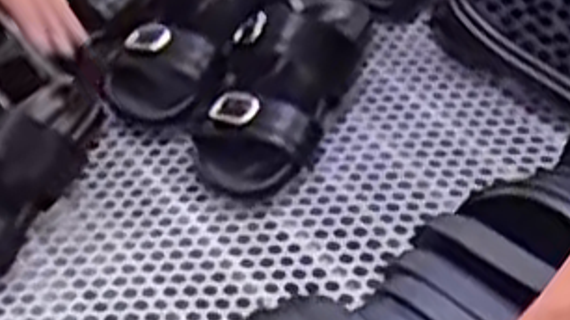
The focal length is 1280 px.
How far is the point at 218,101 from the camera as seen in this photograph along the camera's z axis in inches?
39.96

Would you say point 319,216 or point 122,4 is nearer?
point 319,216

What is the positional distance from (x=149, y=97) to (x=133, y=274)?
0.191m

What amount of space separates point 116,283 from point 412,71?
32.1 centimetres

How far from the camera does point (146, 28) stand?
3.597ft

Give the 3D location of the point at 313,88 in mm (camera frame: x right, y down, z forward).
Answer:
(23, -57, 1026)

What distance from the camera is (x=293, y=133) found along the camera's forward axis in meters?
1.004

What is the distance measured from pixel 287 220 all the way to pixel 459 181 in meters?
0.137

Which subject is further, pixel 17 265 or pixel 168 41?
pixel 168 41

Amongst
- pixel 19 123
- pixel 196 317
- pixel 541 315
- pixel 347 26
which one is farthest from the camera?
pixel 347 26

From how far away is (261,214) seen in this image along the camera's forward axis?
970 millimetres

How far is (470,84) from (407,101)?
0.056 meters

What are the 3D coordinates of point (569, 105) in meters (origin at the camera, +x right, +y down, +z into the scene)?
(0.227, -0.044, 1.036)

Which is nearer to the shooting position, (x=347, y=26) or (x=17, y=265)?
(x=17, y=265)

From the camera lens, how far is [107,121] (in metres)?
1.047

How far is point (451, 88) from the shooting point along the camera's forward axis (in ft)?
3.494

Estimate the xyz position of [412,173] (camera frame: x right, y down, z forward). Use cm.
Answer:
(9.9, 1.1, 100.3)

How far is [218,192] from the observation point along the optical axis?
986 mm

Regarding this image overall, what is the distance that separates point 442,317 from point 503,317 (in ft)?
0.120

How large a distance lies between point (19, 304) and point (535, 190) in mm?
372

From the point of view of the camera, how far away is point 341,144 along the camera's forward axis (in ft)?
3.357

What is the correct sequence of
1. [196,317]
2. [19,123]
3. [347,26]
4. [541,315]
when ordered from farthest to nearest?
[347,26] > [19,123] > [196,317] > [541,315]

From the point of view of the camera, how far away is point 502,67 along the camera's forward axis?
1.072m
